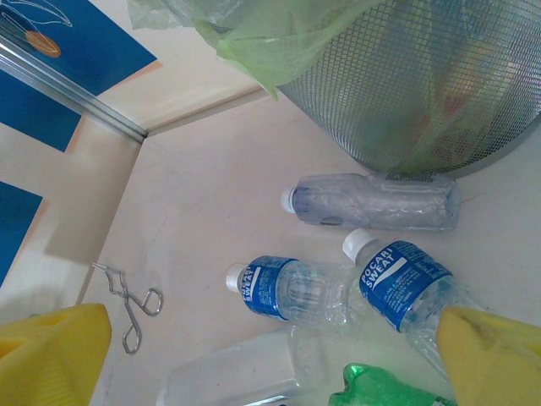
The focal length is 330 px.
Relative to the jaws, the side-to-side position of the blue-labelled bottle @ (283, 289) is 1.1 centimetres right.
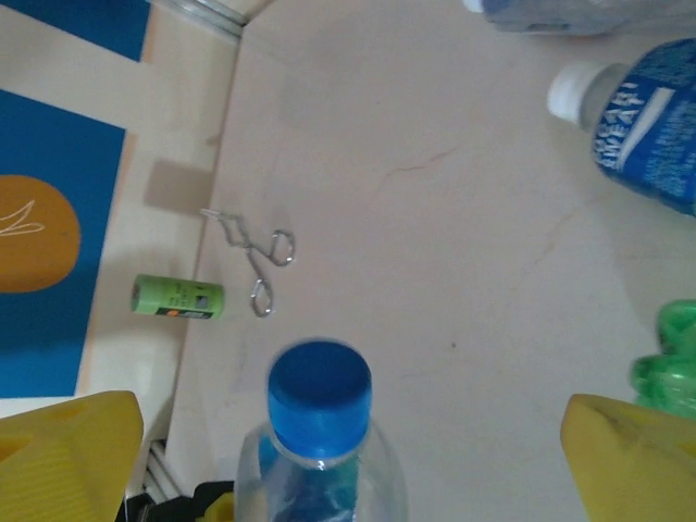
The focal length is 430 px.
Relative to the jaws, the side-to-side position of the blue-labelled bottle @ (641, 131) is 11.4 centimetres right.
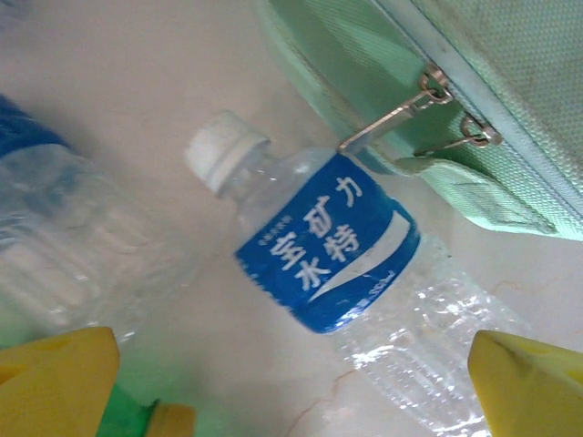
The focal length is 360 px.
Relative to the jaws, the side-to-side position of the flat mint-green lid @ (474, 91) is 4.8 centimetres right.
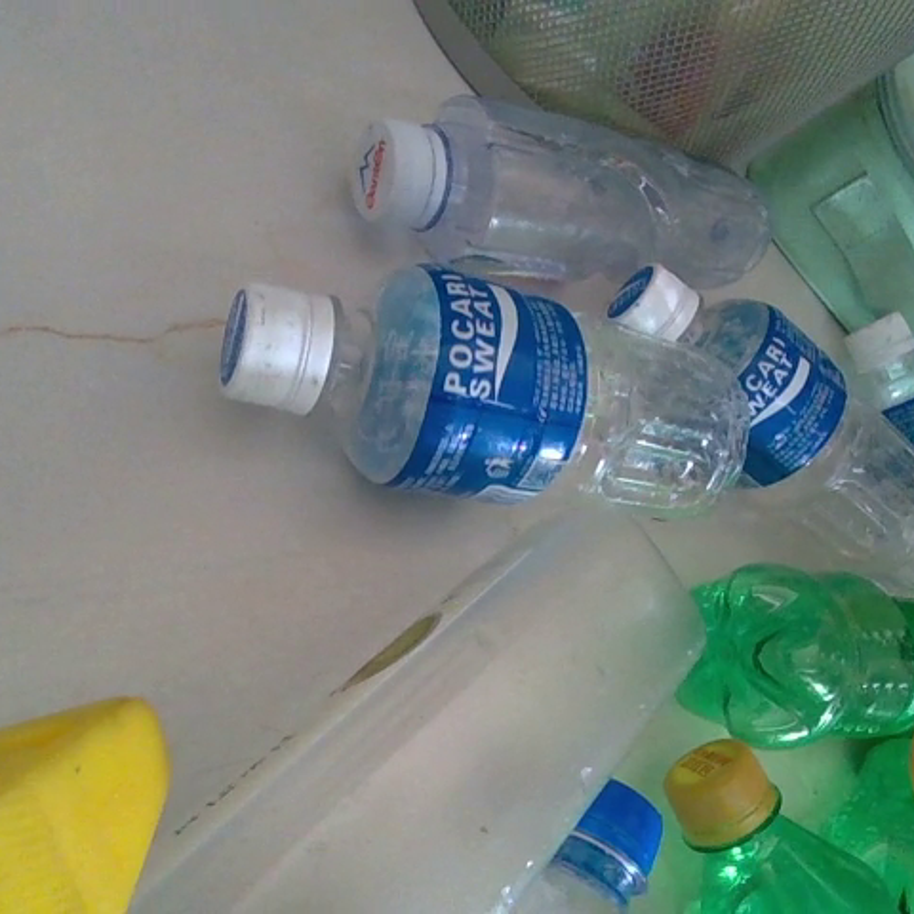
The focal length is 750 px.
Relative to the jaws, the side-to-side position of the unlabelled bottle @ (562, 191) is 1.0 centimetres right.
